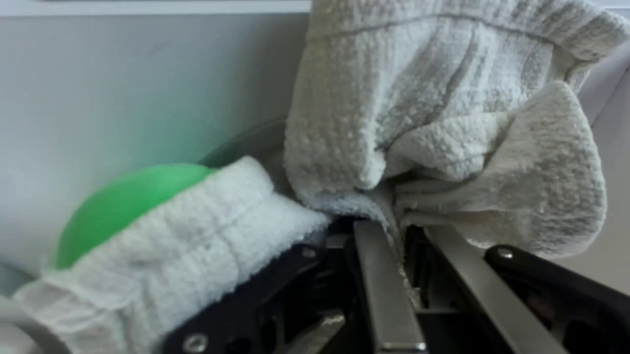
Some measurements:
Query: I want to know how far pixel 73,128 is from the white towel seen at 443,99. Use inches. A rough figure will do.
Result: approx 4 inches
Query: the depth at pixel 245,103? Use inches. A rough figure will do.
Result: 5 inches or so.
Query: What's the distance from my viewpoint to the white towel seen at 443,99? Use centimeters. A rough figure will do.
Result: 11 centimeters or so.
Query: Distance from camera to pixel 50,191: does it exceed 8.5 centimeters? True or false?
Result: true
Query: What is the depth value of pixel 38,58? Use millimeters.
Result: The depth is 96 millimeters.
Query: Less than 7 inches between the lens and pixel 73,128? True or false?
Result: true
